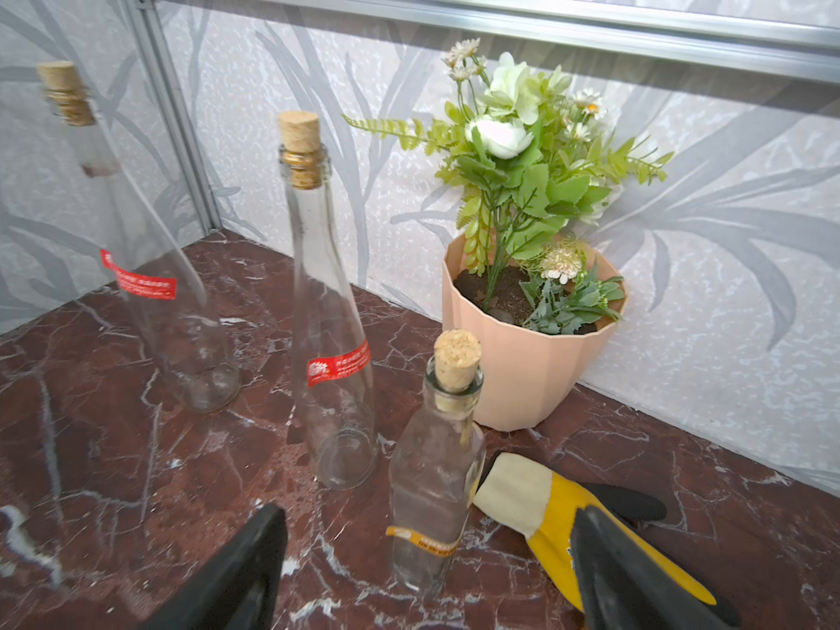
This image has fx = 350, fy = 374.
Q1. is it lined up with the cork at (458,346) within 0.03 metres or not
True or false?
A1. True.

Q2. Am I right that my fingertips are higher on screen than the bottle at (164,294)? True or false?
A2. False.

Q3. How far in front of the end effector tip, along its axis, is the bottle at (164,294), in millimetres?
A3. 248 millimetres.

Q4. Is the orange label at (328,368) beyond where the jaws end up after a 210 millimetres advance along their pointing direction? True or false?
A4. False.

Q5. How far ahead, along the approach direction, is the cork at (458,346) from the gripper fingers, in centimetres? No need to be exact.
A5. 8 centimetres.

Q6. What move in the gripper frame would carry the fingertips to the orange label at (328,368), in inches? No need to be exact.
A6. 3 inches left, 3 inches down and 7 inches forward.

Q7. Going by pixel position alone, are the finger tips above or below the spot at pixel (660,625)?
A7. Above.

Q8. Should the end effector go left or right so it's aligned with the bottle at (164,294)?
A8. Left.

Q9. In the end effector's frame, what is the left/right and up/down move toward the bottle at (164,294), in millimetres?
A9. 255 millimetres left and 45 millimetres down.

